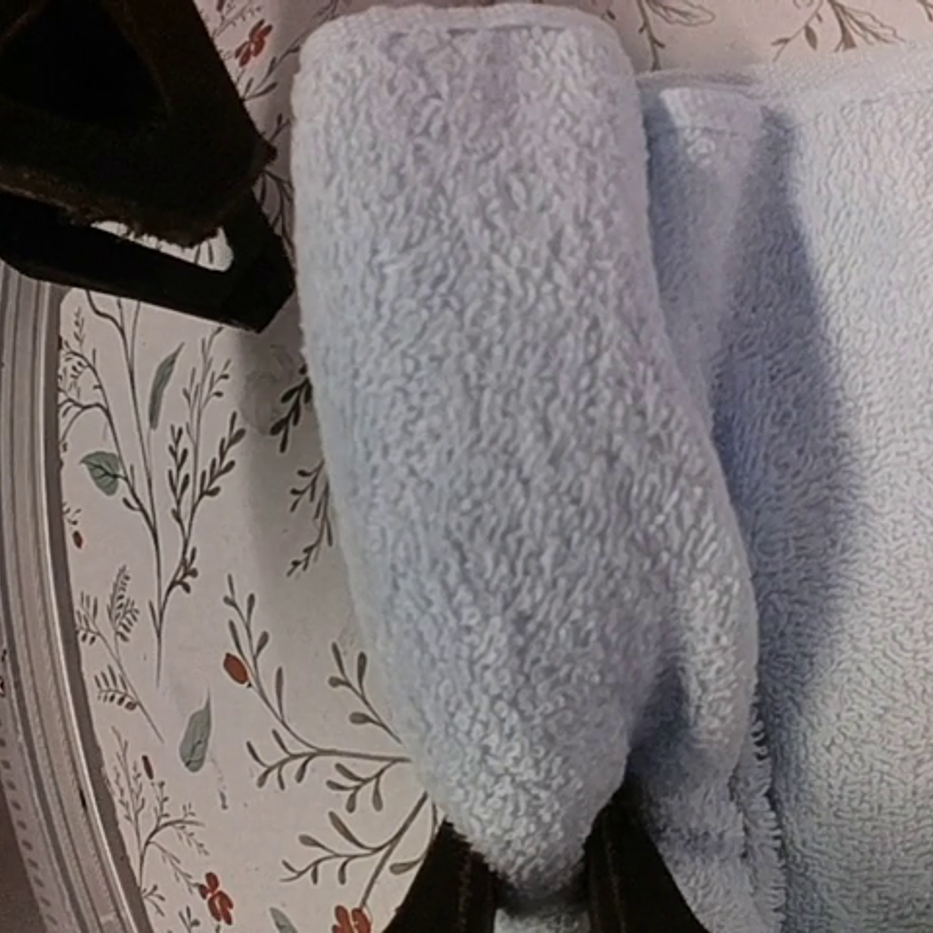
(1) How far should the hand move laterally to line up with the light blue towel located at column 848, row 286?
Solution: 2.0 inches to the right.
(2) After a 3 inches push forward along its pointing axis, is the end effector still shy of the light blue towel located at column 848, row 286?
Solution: No.
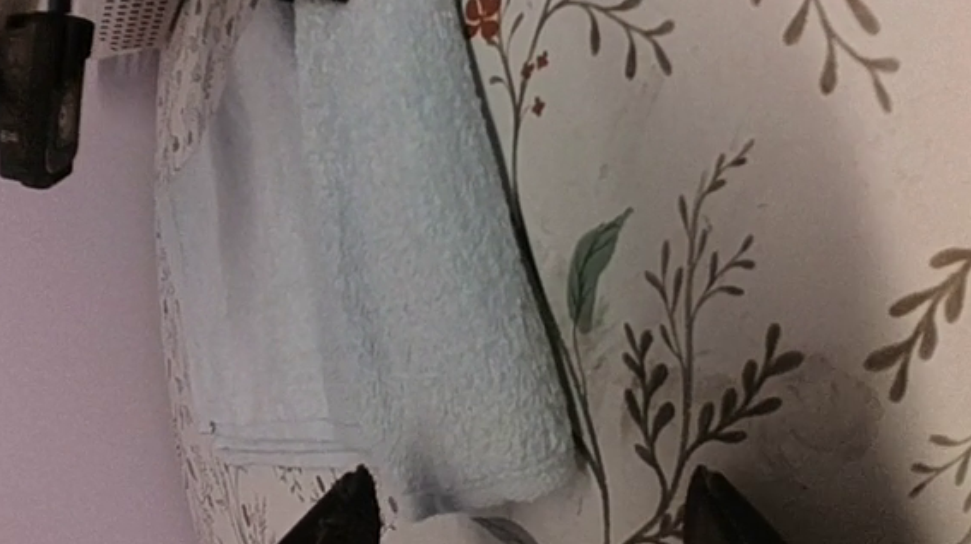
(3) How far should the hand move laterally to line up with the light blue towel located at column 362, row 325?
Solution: 1.8 inches to the left.
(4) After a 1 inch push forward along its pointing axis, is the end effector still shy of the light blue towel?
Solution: Yes.
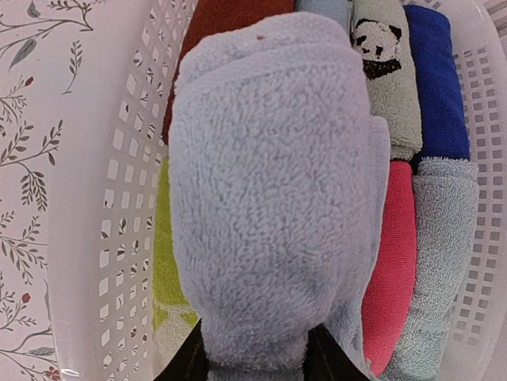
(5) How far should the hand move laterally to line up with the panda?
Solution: 3.1 inches to the right.
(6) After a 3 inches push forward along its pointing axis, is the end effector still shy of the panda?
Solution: Yes.
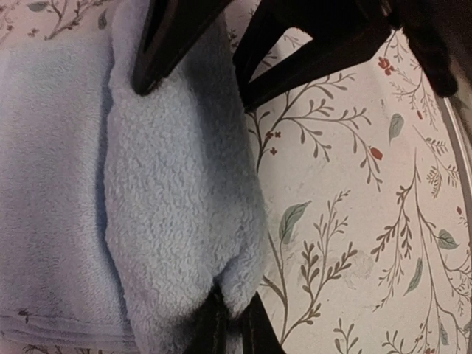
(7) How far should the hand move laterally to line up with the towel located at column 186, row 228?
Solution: 0.7 inches to the left.
